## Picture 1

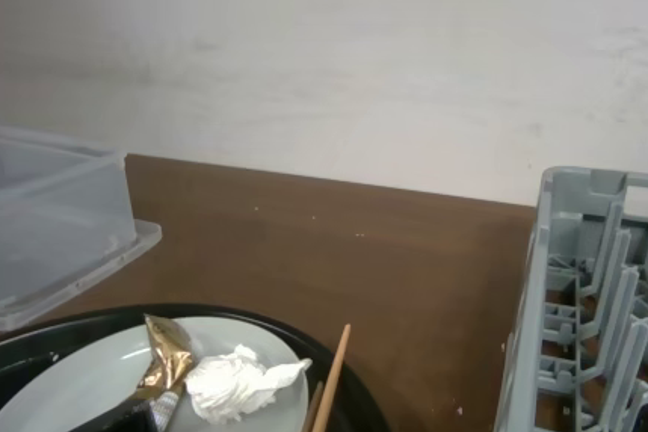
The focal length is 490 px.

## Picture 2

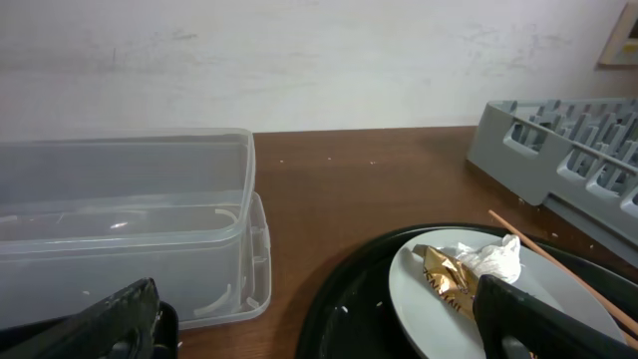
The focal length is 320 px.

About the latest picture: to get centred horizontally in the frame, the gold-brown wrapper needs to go left.
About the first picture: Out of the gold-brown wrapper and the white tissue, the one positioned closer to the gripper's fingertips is the white tissue.
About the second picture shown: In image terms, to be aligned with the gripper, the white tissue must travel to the left.
